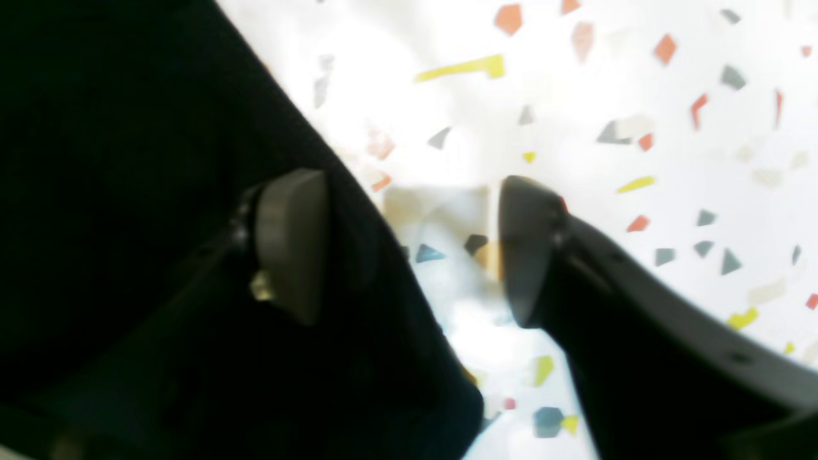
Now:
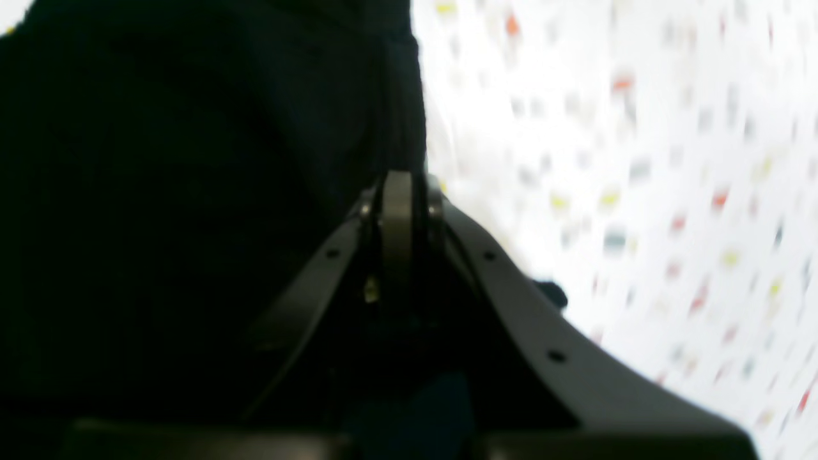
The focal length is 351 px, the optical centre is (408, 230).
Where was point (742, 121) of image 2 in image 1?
[713, 260]
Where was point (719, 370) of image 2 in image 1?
out of view
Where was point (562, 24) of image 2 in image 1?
[450, 139]
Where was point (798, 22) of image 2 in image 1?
[797, 115]
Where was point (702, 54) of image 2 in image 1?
[659, 171]
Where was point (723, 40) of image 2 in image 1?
[689, 149]
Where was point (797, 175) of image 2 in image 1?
[781, 322]
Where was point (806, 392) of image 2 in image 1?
out of view
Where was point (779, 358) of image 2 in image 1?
out of view
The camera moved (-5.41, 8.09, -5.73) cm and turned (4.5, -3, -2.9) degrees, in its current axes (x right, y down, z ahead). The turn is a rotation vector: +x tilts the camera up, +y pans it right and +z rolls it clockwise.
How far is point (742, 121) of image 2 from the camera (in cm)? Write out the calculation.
Same point in image 1: (713, 260)
Lens distortion: small
With the camera's turn undone = (713, 260) rotated by (-4.5, 3, 2.9) degrees = (748, 307)
Shift in y = 307 - 121 = 186 px
Pixels from centre = 307 - 230 = 77 px
Depth = (focal length · move down - pixels from centre · move ahead) / shift = (351 · 8.09 - 77 · (-5.73)) / 186 = (2839.59 - (-441.21)) / 186 = 3280.8 / 186 = 17.6 cm
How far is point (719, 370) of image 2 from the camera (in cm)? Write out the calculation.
Same point in image 1: out of view, so can't triangulate
Estimated depth ≈ 18.9 cm
